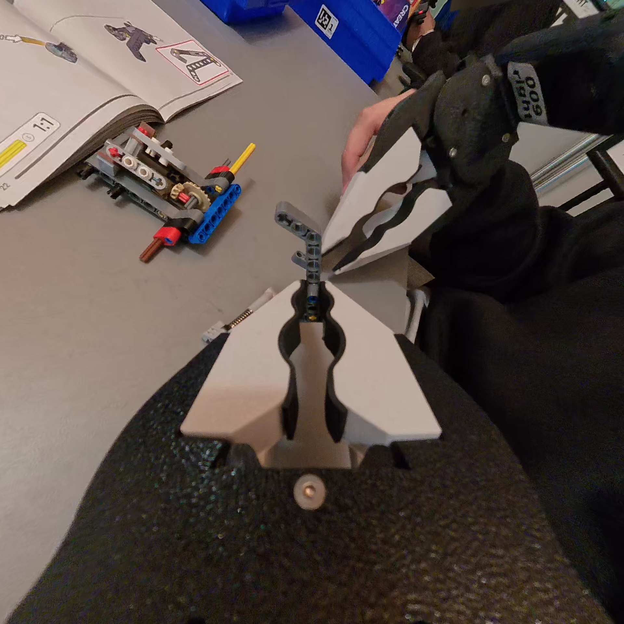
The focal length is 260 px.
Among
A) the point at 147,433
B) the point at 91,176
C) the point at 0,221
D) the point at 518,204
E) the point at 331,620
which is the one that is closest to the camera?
the point at 331,620

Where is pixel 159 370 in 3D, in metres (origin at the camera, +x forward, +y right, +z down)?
(0.134, -0.078, 0.030)

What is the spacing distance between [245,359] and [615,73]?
0.19 meters

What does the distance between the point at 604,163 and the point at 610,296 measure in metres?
0.56

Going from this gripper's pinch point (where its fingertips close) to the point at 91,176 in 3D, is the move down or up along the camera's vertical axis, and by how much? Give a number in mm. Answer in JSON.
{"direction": "up", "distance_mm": 65}

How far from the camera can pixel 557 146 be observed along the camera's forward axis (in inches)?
116.33

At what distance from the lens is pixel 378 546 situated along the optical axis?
43 millimetres

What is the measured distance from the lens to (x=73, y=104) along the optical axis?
5.70 inches

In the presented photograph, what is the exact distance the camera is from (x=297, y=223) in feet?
0.37

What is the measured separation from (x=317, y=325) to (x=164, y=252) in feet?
0.37

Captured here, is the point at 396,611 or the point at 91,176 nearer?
the point at 396,611

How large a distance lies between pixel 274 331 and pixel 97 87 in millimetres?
188

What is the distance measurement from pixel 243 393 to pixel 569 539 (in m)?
0.25

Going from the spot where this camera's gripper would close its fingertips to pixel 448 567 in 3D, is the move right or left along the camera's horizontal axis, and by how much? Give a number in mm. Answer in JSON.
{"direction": "right", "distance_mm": 21}

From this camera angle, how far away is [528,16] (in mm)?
765

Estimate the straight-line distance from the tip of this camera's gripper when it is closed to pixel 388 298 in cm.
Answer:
13.7

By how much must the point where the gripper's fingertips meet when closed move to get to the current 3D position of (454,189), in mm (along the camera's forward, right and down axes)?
(46, 108, -79)

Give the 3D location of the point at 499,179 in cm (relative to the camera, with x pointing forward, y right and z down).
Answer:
(26.3, 18.8, -13.3)

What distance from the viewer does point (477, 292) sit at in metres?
0.34

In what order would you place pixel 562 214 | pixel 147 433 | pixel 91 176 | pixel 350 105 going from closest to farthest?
pixel 147 433 → pixel 91 176 → pixel 562 214 → pixel 350 105

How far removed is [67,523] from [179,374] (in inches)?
3.22

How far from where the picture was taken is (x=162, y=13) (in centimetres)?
25.3

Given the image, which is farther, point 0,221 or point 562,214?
point 562,214

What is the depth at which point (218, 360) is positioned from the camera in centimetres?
8.5

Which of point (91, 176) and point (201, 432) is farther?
point (91, 176)

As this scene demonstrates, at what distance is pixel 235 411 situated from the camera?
0.07 metres

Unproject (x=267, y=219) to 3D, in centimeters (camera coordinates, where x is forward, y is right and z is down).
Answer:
(21.8, -3.7, -7.7)
